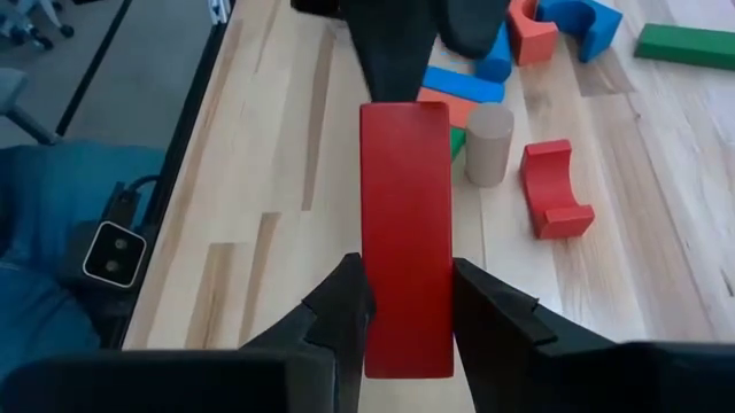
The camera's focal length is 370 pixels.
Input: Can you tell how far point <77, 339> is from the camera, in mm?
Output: 625 mm
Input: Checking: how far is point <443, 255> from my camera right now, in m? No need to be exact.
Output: 0.10 m
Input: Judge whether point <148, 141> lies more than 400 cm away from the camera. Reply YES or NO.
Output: NO
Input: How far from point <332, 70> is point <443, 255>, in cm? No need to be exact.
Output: 32 cm
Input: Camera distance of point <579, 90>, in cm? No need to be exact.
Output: 30 cm
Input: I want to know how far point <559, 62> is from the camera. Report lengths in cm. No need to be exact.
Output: 32 cm
